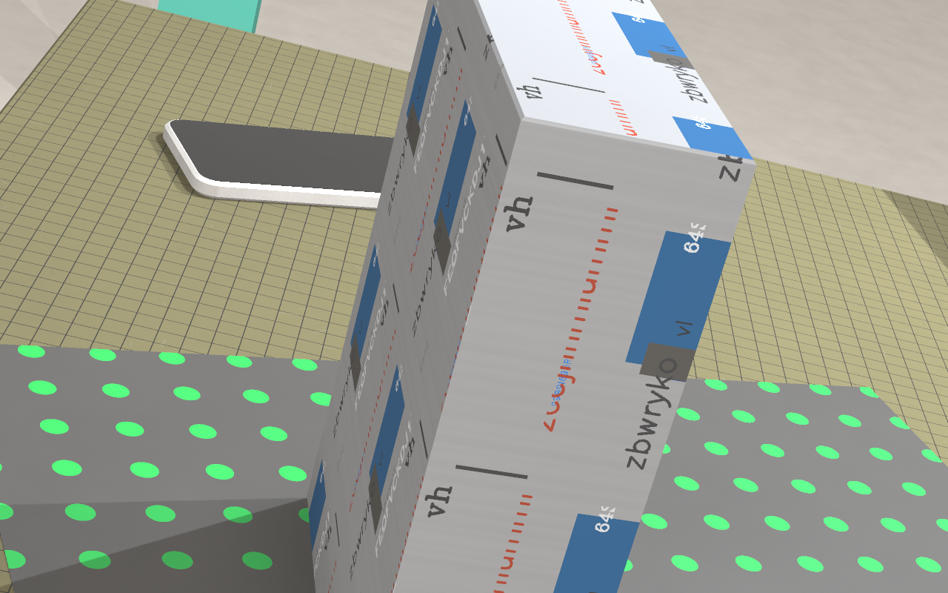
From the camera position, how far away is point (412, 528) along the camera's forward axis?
1.574ft

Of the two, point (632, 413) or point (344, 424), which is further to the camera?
point (344, 424)

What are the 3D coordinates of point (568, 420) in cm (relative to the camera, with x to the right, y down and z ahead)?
(2.3, 3.0, 47.1)

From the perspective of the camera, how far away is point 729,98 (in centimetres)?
329.1

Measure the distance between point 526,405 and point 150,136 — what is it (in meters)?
0.470

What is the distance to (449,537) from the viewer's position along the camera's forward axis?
1.581ft

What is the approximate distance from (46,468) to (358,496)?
0.416ft

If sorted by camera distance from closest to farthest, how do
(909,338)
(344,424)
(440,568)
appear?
(440,568) < (344,424) < (909,338)

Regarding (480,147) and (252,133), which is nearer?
(480,147)

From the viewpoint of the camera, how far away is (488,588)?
1.608ft

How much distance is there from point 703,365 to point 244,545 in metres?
0.269

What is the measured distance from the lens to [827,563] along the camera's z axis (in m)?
0.696

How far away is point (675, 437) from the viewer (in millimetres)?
755

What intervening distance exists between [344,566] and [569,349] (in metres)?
0.131

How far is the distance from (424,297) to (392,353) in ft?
0.115

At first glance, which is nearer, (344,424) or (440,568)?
(440,568)

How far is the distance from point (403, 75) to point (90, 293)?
355mm

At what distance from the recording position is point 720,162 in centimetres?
44.6

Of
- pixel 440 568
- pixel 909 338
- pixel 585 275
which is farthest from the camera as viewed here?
pixel 909 338

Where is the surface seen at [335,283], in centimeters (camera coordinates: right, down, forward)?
(-5.6, -0.5, 80.6)

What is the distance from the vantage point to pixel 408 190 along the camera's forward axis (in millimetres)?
559

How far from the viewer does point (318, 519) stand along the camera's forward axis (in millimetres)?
618

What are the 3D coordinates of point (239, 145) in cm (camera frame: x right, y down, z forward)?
(-10.6, -6.8, 89.3)
